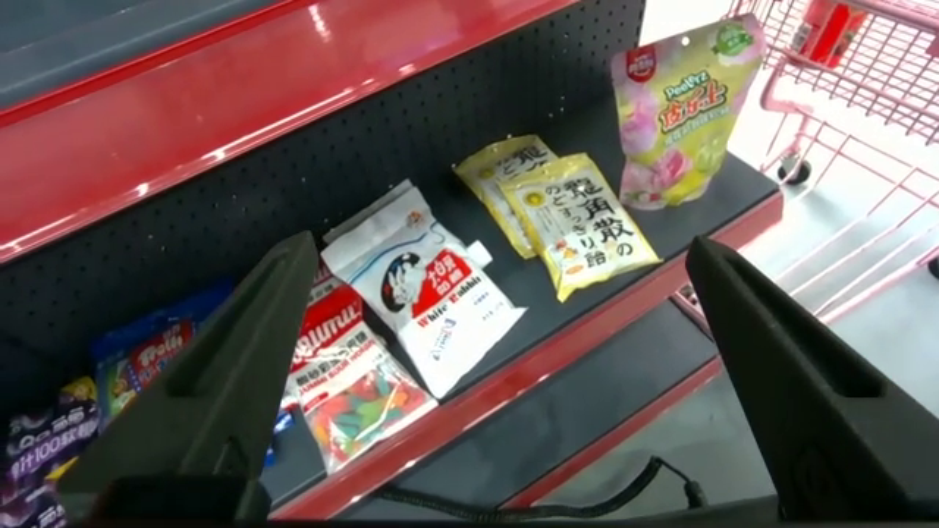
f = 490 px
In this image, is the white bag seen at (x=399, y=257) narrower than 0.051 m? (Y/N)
N.
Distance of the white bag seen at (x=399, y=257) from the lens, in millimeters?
Roughly 555 mm.
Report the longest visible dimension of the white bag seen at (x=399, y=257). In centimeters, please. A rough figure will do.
Roughly 21 cm.
